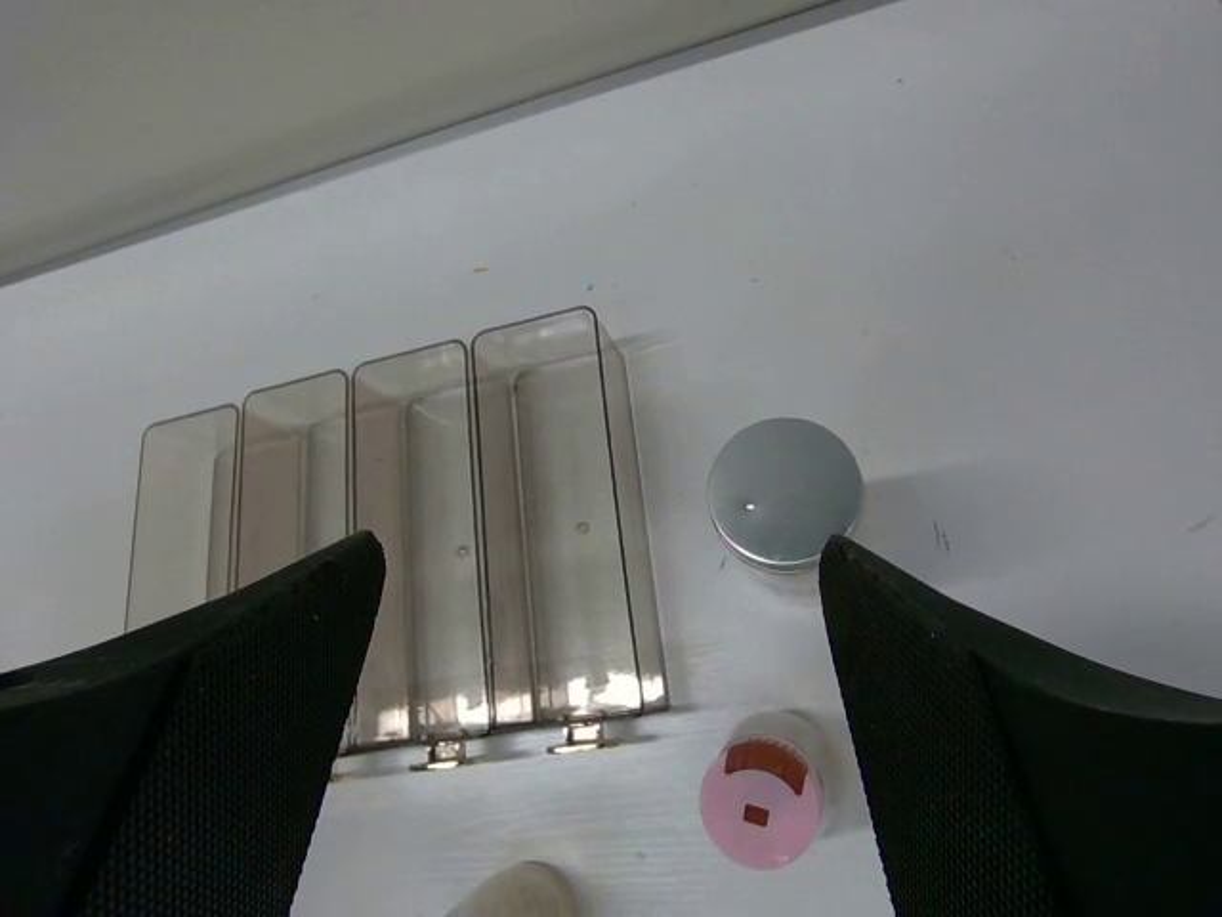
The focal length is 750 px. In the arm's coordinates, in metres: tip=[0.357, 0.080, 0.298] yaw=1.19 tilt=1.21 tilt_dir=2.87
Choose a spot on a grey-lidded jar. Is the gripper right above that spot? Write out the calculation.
Grey-lidded jar: pixel (787, 486)
Where the gripper would land: (770, 648)
Gap right in the image ≈ 0.026 m
Gap up in the image ≈ 0.048 m
Image right, in the arm's axes = (cos(yaw), sin(yaw)) = (cos(1.19), sin(1.19)) = (0.372, 0.928)
Image up, in the arm's axes = (-sin(yaw), cos(yaw)) = (-0.928, 0.372)
Move = gap right × image right + gap up × image up = 0.026 × (0.372, 0.928) + 0.048 × (-0.928, 0.372) = (-0.035, 0.042) m
Target = tip + move = (0.357, 0.080) + (-0.035, 0.042) = (0.322, 0.122) m
Length of the move = √((-0.035)² + 0.042²) = 0.055 m
Lined up (within 0.02 m)? 0.055 ≥ 0.02, so no
